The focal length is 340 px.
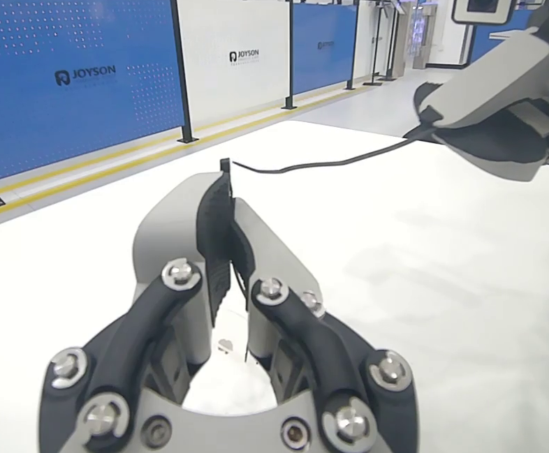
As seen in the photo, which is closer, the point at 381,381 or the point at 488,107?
the point at 381,381

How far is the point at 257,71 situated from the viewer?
9.318 ft

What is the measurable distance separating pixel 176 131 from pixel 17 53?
1.25m

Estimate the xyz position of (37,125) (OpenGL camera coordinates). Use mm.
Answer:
(-1322, 560, -1643)

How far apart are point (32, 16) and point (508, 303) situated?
7.115 ft

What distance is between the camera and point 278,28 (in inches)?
111.94

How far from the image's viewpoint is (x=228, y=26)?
2442 millimetres

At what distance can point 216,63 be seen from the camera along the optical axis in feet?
8.23

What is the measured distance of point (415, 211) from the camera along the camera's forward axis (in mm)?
432

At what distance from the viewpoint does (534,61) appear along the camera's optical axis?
6.48 inches

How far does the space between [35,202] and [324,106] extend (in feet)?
8.96

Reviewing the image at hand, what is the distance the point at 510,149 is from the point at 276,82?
318.0 centimetres

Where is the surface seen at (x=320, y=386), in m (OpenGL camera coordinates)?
(0.010, -0.034, -0.074)

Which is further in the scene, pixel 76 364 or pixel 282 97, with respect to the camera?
pixel 282 97

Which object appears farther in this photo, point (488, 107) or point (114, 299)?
point (114, 299)

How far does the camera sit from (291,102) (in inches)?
128.17

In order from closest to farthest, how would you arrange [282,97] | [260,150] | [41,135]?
[260,150]
[41,135]
[282,97]

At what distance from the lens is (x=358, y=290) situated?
1.027ft

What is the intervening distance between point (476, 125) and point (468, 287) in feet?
0.60

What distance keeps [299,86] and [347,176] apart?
3.11m

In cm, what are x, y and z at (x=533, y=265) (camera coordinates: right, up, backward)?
(24.5, -3.7, -34.4)

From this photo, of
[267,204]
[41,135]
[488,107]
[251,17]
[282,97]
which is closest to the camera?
[488,107]

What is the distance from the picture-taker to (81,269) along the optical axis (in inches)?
12.70
